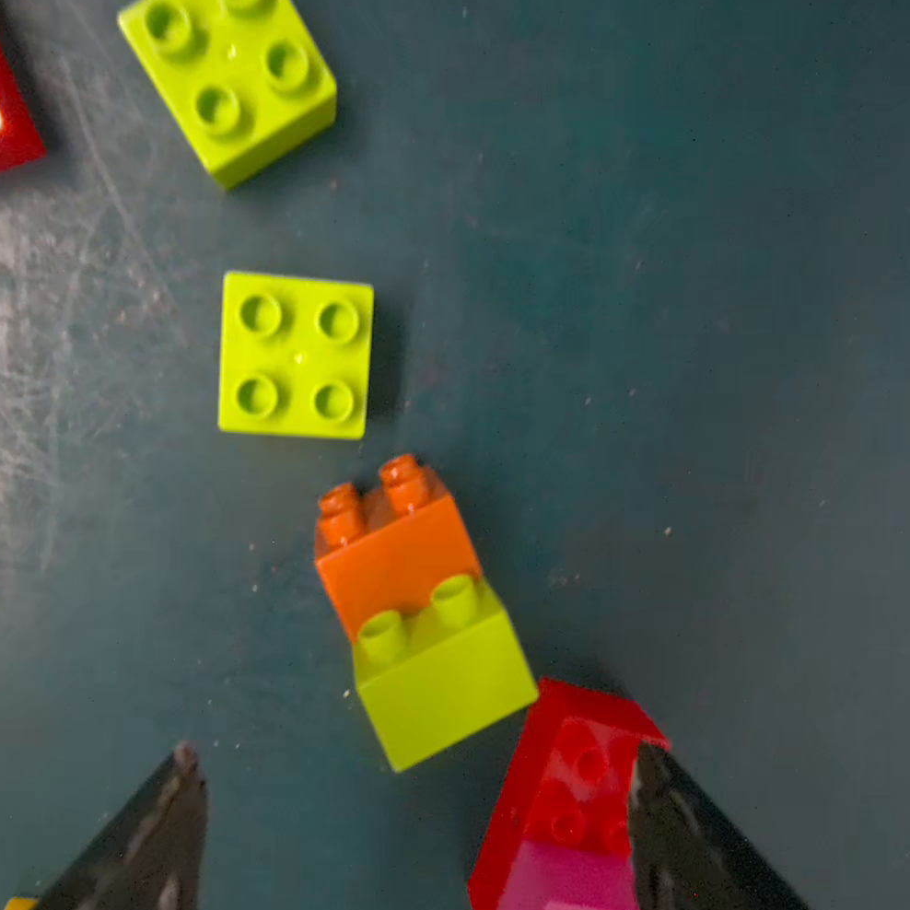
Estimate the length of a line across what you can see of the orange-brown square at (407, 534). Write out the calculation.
True size ≈ 3.2 cm
Edges: (321, 575), (458, 511)
Size in the image = sqrt((458 - 321)^2 + (575 - 511)^2) = 151 px
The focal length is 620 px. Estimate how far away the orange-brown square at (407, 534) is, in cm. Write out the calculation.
Depth = focal length * true size / size in the image = 620 * 3.2 / 151 = 13.1 cm
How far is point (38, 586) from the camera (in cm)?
15.5
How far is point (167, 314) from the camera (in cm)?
15.3
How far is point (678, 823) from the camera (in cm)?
7.9
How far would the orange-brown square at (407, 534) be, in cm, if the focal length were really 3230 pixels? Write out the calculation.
Depth = focal length * true size / size in the image = 3230 * 3.2 / 151 = 68.5 cm
